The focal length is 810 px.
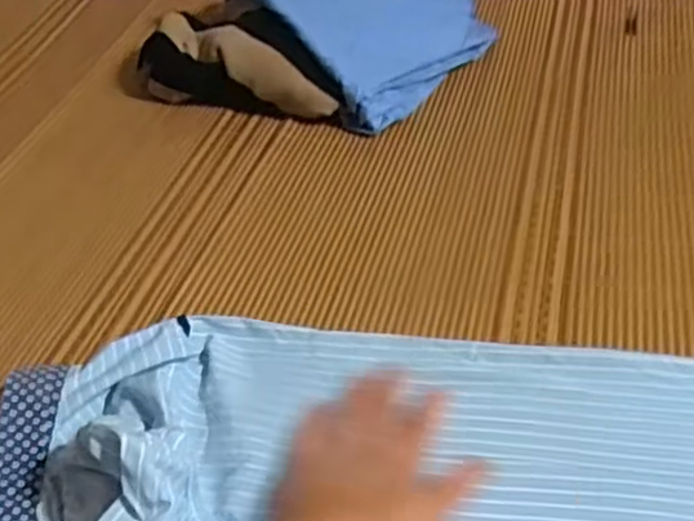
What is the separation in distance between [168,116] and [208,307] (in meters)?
0.329

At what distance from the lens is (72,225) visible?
2.490 feet

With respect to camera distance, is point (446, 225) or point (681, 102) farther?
point (681, 102)

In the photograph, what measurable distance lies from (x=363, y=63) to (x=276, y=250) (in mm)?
257

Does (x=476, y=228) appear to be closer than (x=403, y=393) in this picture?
No

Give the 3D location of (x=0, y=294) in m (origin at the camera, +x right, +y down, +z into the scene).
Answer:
(-0.296, 0.029, 0.676)

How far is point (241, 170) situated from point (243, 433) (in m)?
0.336

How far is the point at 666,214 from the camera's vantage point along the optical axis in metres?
0.707

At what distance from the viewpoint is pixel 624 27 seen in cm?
96.3

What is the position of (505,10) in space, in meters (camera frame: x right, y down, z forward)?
(0.189, -0.299, 1.014)

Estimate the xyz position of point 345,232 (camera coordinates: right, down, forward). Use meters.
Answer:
(-0.002, -0.024, 0.711)

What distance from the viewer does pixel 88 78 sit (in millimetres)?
964

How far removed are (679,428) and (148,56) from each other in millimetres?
667

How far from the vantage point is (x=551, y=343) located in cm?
58.6

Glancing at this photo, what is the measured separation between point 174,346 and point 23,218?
285mm

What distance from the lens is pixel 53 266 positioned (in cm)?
70.8

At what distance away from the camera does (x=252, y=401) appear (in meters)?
0.548

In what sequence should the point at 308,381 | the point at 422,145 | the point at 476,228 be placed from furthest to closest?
the point at 422,145
the point at 476,228
the point at 308,381

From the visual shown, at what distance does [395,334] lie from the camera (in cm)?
60.4

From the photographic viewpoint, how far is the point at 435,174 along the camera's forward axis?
774mm

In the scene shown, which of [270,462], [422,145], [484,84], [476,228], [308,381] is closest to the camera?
[270,462]

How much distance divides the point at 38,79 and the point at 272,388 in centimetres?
59.5

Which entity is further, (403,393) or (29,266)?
(29,266)
